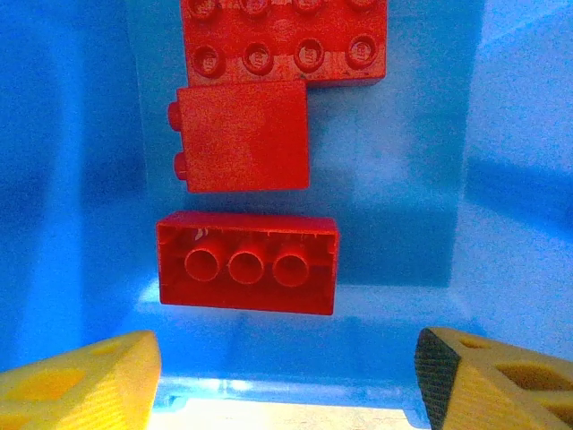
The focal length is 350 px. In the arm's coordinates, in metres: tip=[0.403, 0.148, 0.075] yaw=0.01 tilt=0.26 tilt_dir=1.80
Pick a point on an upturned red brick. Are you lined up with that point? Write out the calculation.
Upturned red brick: at (247, 260)
Spot straight below the gripper: (293, 293)
Offset right in the picture ≈ -0.017 m
Offset up in the picture ≈ 0.012 m
Picture right, in the arm's axes = (cos(yaw), sin(yaw)) = (cos(0.01), sin(0.01)) = (1.000, 0.010)
Picture up, in the arm's axes = (-sin(yaw), cos(yaw)) = (-0.010, 1.000)
Move = offset right * picture right + offset up * picture up = -0.017 * (1.000, 0.010) + 0.012 * (-0.010, 1.000) = (-0.017, 0.012) m
Target = tip + move = (0.403, 0.148) + (-0.017, 0.012) = (0.386, 0.160) m
Distance to move = sqrt((-0.017)^2 + 0.012^2) = 0.021 m
Lined up (within 0.02 m)? 0.021 >= 0.02, so no
